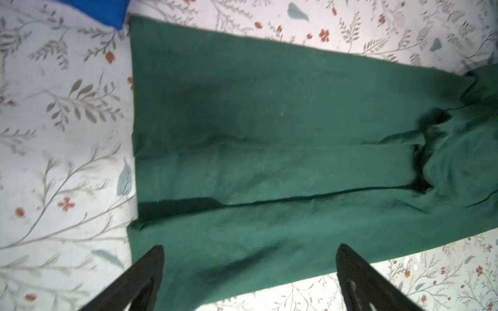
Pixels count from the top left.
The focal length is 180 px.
range to the cloth at pixel (298, 148) from gripper tips (centimetres):
15
